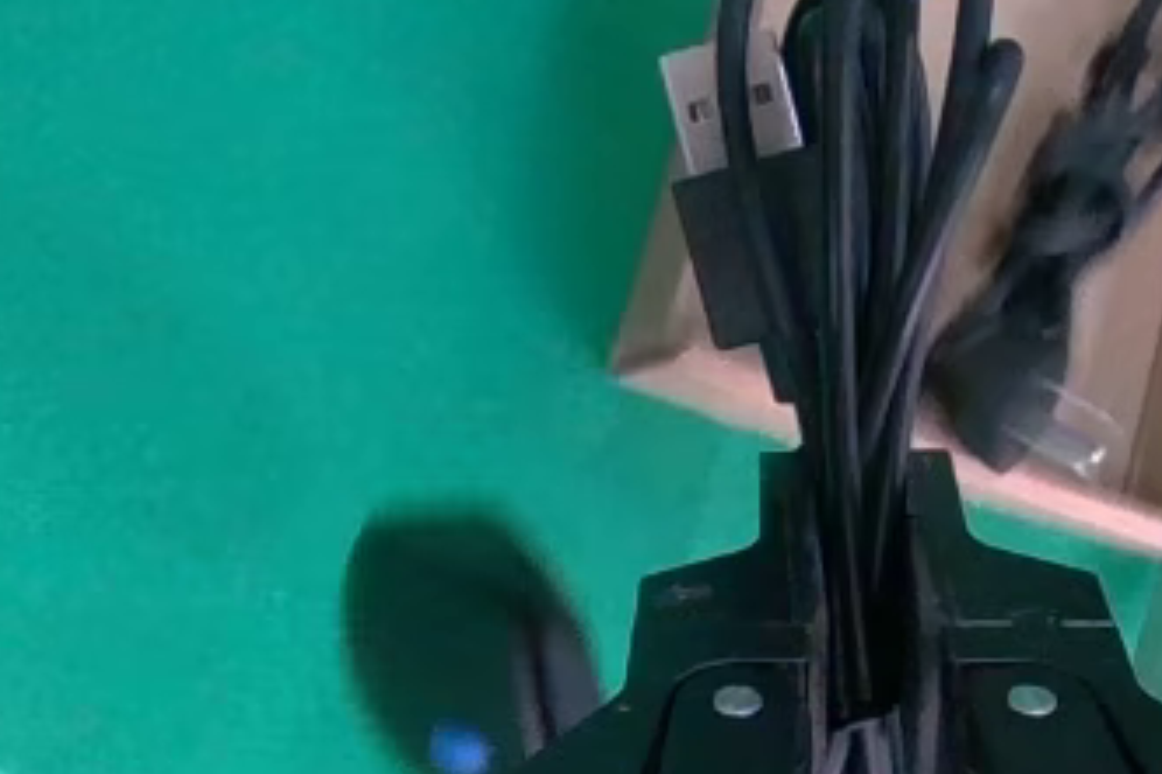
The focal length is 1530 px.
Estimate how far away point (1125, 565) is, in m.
0.462
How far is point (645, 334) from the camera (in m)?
0.393
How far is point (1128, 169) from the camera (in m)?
0.455
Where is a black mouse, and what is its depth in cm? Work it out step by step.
Location: (467, 635)
Edge pixels: (365, 695), (548, 573)
Size in pixels = sqrt((548 - 365)**2 + (695 - 573)**2) = 220 px
True size ~ 5.4 cm
Distance from the camera = focal length * true size / size in pixels = 1530 * 5.4 / 220 = 37.6 cm
